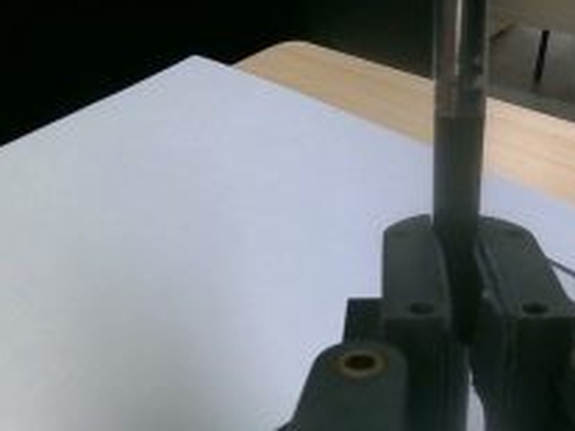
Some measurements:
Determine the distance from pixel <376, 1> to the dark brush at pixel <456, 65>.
approximately 44.5 inches
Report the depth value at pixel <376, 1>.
approximately 44.9 inches
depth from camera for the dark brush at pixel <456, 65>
approximately 3.4 inches
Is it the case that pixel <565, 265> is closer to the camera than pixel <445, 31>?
nope
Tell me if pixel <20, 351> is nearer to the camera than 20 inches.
yep
